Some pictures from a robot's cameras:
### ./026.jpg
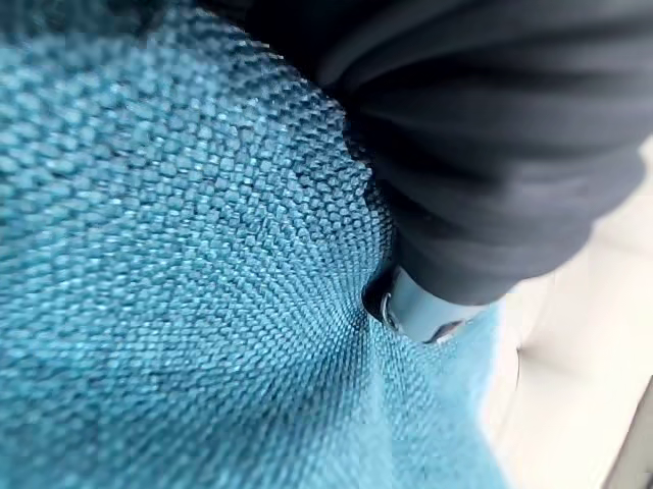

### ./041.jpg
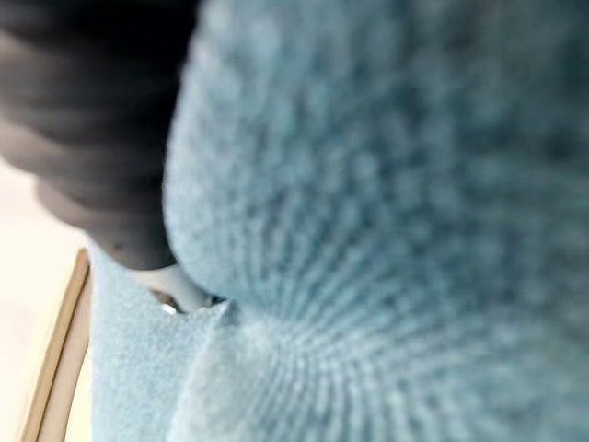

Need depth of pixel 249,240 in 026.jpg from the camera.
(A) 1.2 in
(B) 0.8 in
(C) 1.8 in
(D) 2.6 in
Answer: (D)
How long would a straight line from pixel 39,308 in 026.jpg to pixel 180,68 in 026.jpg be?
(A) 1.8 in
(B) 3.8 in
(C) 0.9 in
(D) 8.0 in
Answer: (A)
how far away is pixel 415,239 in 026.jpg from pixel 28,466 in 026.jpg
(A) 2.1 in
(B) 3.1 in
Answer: (B)
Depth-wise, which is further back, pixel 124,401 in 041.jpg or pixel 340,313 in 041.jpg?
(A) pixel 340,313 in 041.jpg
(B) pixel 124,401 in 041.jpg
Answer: (B)
